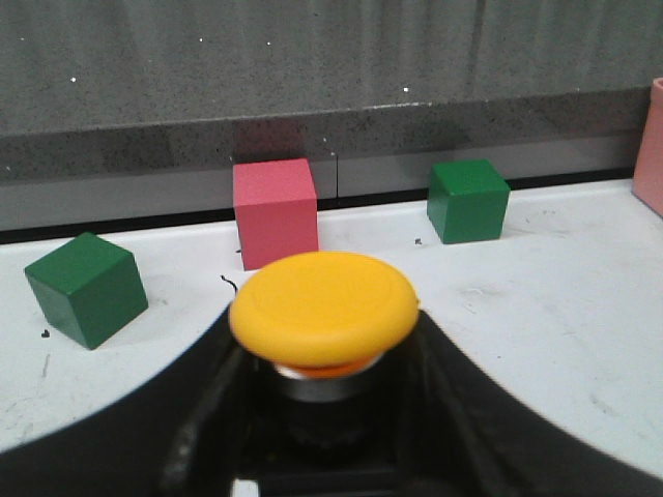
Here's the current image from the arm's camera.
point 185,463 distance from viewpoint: 0.063 meters
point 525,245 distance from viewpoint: 0.411 meters
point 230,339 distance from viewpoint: 0.098 meters
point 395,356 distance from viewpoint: 0.099 meters
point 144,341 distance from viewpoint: 0.335 meters
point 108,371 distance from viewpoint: 0.314 meters
